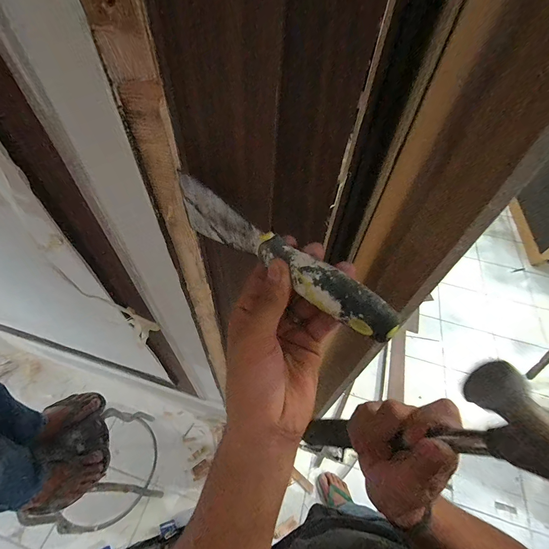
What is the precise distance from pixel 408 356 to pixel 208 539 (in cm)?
163.9

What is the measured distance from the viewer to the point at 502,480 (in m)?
1.320

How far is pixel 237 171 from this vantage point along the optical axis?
0.739 feet

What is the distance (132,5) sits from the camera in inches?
5.62

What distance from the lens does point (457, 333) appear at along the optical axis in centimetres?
170.2

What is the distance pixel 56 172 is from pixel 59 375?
1463 mm

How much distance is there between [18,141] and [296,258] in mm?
334

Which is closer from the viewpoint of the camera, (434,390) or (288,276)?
(288,276)

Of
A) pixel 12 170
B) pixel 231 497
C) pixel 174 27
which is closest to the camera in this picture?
pixel 174 27

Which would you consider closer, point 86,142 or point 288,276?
point 288,276

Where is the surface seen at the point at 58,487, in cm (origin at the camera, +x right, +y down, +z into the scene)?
(-56.9, 56.1, 75.4)

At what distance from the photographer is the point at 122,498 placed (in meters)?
1.163

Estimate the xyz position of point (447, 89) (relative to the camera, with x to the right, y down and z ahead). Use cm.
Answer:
(17.1, -18.3, 28.3)

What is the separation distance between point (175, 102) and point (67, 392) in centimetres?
169.7

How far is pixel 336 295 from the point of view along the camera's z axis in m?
0.175

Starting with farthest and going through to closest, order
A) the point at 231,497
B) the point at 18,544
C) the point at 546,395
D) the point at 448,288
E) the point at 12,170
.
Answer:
the point at 448,288 > the point at 546,395 > the point at 18,544 > the point at 12,170 > the point at 231,497

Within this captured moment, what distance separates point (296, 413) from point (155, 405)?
1496 mm

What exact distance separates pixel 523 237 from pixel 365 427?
2.741 metres

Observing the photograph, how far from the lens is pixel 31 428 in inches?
29.37

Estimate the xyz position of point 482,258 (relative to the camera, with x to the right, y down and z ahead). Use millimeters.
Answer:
(1548, -116, 2125)

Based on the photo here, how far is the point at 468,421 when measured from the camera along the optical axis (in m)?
1.515

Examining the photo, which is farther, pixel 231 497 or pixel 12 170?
pixel 12 170

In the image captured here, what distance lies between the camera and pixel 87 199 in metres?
0.327
